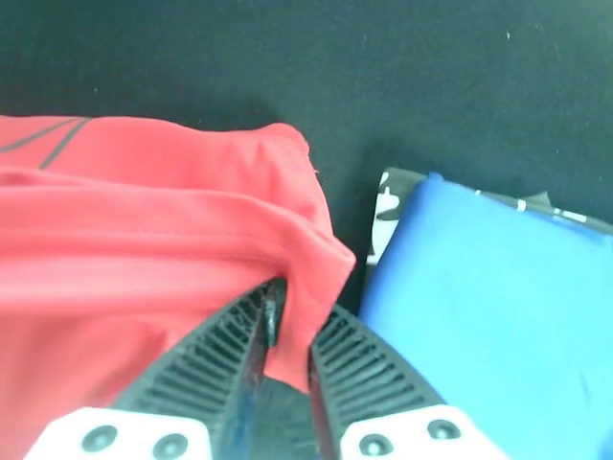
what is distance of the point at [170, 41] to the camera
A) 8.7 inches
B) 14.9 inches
A
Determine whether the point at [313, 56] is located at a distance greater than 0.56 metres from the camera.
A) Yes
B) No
B
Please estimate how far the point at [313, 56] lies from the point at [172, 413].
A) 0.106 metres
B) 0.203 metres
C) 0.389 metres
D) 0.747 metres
B
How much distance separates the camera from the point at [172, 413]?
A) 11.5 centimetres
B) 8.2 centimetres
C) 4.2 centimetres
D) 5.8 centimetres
B
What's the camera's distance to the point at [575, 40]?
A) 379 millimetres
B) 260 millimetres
B
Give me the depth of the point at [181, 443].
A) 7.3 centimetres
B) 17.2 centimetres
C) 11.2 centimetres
A
